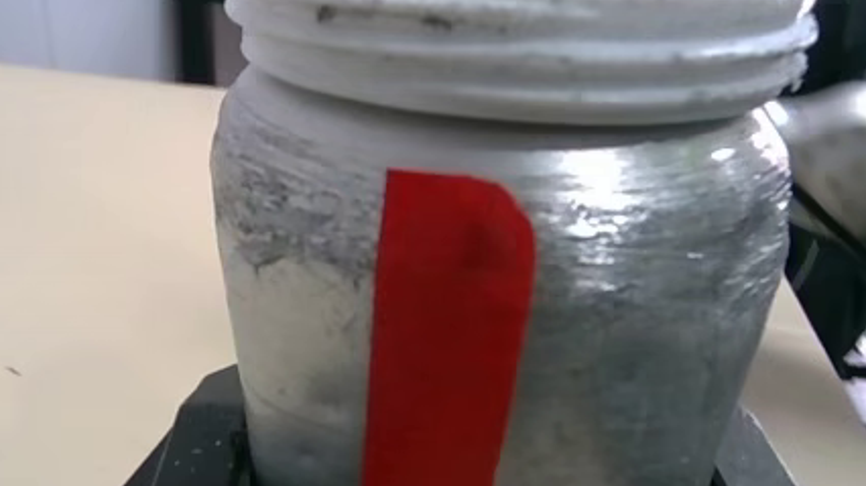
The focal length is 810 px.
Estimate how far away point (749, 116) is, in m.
0.06
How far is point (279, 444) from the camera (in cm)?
6.5
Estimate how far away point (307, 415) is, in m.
0.06
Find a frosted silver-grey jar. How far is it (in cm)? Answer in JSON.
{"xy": [501, 171], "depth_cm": 5.4}
